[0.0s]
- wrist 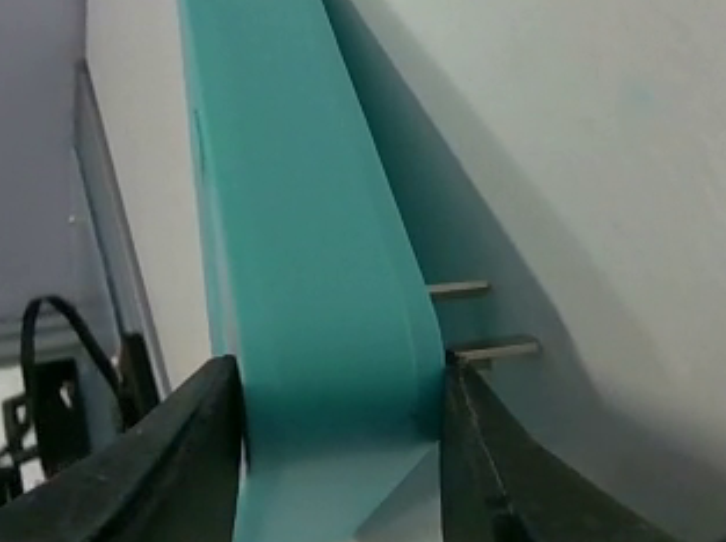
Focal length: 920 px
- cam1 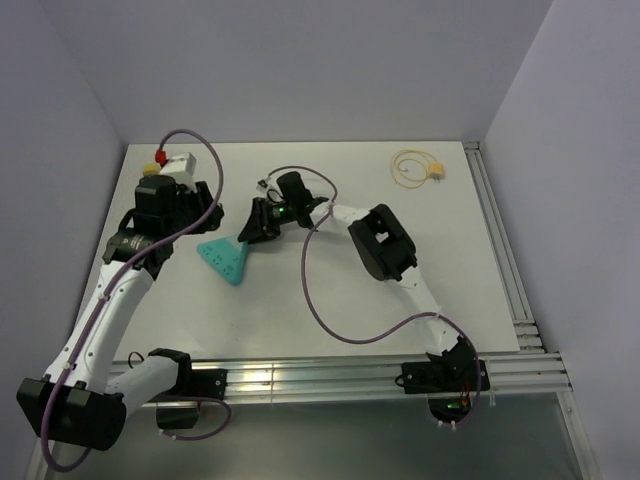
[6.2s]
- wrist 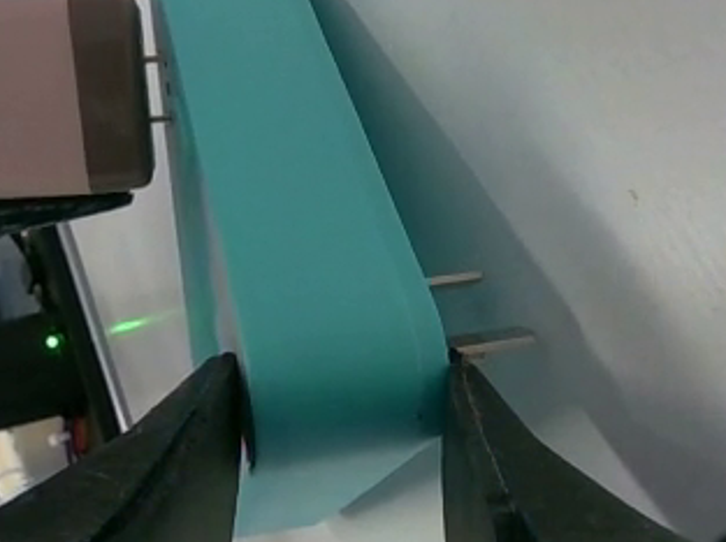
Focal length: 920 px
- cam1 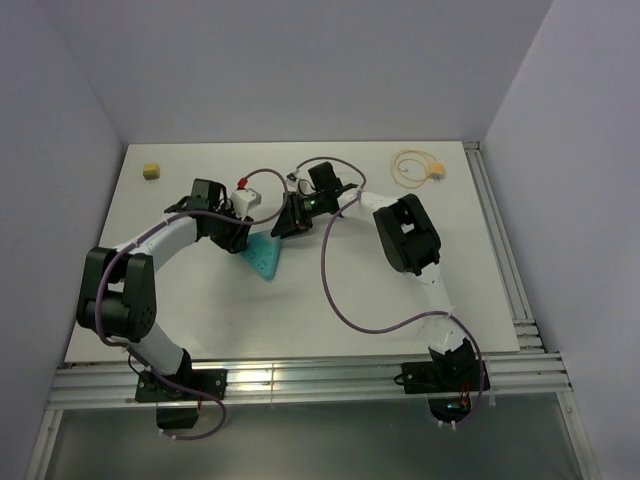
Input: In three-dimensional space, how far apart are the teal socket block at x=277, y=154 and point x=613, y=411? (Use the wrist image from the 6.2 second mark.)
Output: Around 71 mm, point to point.
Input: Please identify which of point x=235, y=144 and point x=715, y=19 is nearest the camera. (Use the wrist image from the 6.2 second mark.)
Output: Point x=715, y=19 is closer to the camera.
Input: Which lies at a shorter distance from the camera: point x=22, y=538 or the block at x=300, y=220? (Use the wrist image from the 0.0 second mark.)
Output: I'd say point x=22, y=538.
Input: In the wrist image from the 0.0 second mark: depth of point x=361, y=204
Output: Roughly 155 mm from the viewpoint.
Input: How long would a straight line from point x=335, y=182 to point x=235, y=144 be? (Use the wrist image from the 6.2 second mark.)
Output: 19 mm
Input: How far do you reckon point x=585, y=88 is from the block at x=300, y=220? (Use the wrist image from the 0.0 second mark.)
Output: Straight line: 51 mm.
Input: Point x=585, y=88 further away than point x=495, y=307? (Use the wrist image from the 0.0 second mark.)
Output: No.
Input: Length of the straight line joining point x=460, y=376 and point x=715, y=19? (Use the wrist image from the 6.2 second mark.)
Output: The distance is about 58 mm.
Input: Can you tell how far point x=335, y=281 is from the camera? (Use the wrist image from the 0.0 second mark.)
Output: Depth: 143 mm.
